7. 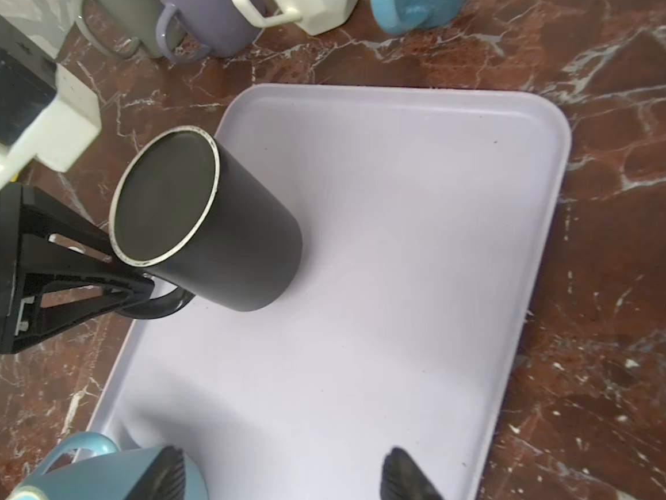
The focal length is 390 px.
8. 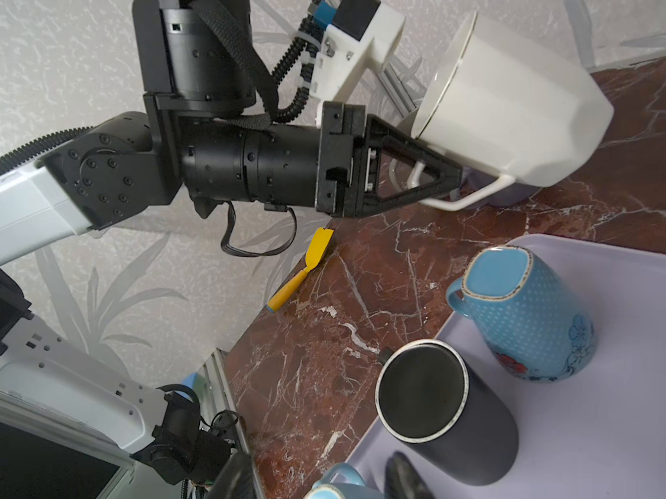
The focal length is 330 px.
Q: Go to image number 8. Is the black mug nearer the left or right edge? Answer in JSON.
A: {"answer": "right"}
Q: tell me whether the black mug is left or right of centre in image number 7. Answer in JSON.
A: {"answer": "left"}
